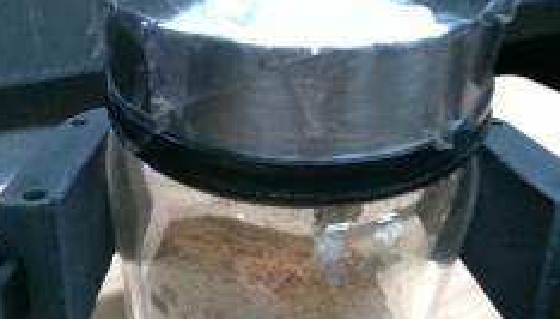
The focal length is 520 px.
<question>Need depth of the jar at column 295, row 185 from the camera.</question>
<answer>6.5 centimeters</answer>
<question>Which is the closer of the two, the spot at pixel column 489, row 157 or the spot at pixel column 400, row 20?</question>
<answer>The spot at pixel column 400, row 20</answer>
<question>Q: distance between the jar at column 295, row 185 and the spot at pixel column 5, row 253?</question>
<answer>4.1 centimeters</answer>
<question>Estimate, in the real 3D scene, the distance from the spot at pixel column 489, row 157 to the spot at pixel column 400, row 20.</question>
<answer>3.6 centimeters</answer>
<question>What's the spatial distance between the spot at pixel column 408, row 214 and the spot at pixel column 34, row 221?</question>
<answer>5.1 centimeters</answer>
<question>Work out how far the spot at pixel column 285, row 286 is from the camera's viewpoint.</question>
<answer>7.3 centimeters</answer>
